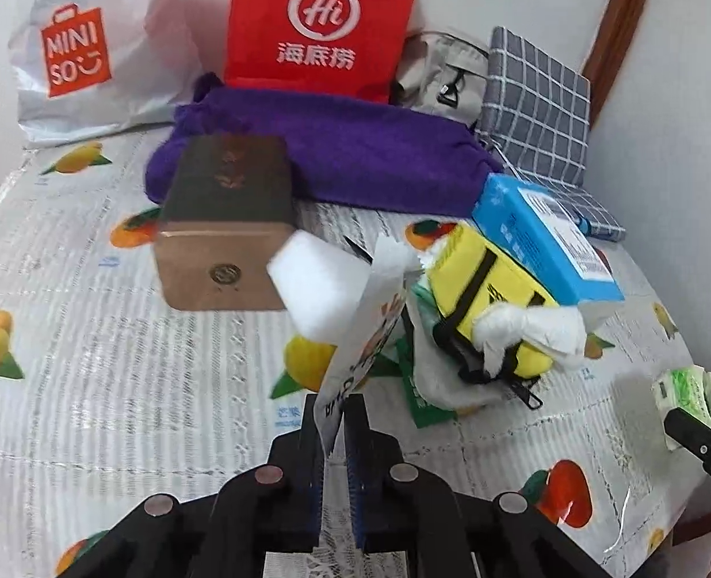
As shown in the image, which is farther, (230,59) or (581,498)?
(230,59)

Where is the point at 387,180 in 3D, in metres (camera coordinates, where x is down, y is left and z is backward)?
(-0.097, -0.029, -0.306)

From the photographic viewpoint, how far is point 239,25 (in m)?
0.33

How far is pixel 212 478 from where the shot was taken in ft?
0.47

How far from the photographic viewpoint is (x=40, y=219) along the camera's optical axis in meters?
0.22

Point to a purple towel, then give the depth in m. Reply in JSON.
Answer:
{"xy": [327, 151], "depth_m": 0.370}

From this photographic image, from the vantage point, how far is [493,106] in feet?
1.36

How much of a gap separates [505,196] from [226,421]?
295 mm

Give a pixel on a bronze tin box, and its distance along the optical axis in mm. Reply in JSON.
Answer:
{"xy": [223, 238], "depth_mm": 172}

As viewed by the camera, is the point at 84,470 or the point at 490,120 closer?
the point at 84,470

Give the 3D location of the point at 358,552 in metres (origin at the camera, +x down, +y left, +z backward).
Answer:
(0.127, -0.003, -0.137)

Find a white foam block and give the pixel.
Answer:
(321, 284)

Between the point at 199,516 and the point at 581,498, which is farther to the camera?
the point at 581,498

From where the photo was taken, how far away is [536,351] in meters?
0.21

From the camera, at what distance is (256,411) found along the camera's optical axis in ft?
0.57

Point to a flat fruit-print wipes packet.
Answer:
[367, 341]

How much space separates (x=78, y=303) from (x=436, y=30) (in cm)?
53.3

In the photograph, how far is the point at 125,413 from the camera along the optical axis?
0.492ft

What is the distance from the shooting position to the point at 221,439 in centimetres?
15.8

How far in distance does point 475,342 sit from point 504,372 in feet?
0.09

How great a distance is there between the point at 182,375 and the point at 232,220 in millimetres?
90

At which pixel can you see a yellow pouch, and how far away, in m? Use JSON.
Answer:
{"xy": [493, 289], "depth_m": 0.226}
